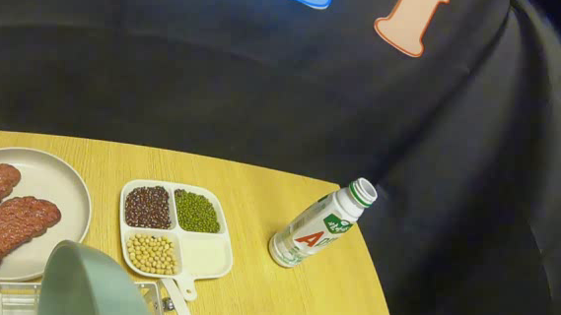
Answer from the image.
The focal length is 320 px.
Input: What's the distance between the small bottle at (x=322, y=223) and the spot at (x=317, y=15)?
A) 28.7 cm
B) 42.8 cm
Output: B)
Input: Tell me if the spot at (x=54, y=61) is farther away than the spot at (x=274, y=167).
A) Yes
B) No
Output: B)
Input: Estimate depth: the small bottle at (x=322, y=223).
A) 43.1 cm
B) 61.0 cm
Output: A)
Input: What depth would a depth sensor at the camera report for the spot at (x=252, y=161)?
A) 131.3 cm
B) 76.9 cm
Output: B)
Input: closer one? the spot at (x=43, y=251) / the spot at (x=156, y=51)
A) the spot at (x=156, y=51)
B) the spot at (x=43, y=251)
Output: B)
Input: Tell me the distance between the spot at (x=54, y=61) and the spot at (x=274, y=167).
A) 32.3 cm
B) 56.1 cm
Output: B)
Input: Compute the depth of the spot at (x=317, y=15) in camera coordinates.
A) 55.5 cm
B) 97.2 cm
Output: A)
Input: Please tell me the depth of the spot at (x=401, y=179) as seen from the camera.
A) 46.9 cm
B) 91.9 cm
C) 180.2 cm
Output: B)
